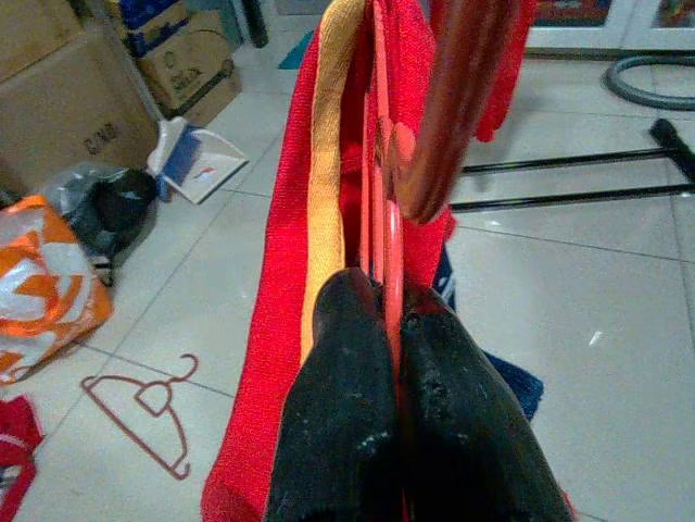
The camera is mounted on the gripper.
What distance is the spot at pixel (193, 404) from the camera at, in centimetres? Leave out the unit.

85.4

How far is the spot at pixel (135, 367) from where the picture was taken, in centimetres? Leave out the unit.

92.7

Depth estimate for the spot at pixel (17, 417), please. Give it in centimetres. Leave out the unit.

87.9

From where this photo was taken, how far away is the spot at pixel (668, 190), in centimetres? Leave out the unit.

97.2

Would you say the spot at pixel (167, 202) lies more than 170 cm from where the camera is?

no

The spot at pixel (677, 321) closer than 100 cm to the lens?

yes

